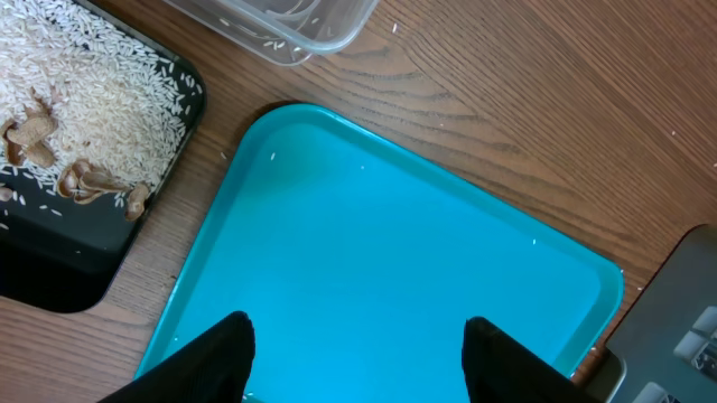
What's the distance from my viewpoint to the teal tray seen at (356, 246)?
30.9 centimetres.
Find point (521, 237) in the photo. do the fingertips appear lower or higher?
Lower.
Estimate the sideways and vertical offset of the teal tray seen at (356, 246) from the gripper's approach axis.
Left by 0.2 centimetres, then down by 9.7 centimetres.
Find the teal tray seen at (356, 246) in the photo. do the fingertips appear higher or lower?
Lower.
